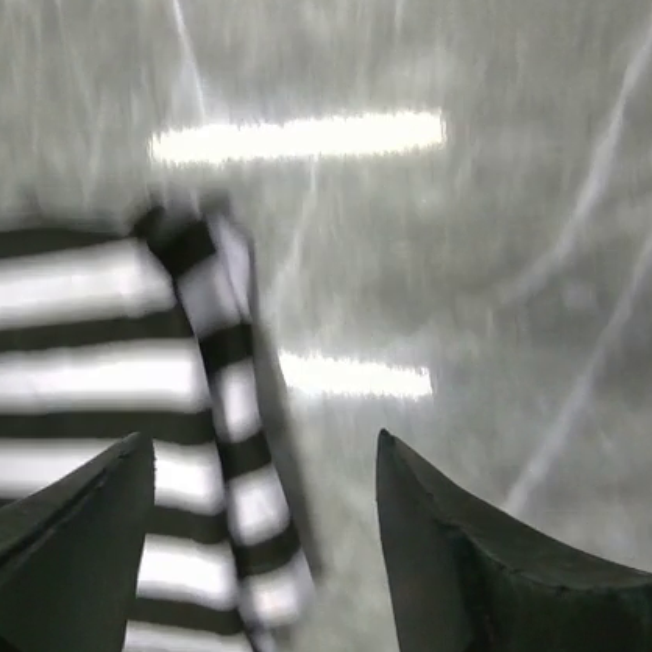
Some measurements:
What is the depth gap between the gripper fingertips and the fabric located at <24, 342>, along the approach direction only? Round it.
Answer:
about 8 cm
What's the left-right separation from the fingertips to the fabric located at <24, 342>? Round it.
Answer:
left by 9 cm
